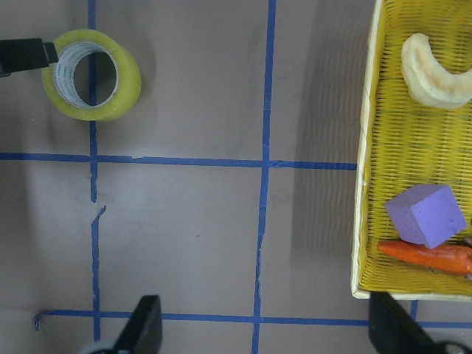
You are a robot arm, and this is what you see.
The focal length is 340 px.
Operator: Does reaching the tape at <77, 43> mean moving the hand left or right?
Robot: Left
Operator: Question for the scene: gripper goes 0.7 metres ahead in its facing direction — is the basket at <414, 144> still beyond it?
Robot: No
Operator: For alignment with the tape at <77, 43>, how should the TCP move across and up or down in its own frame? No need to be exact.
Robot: 0.21 metres to the left; 0.20 metres up
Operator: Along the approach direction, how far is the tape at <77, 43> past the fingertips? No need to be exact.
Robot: 0.28 metres
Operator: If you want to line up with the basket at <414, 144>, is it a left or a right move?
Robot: Right
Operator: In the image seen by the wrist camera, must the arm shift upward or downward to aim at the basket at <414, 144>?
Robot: Up
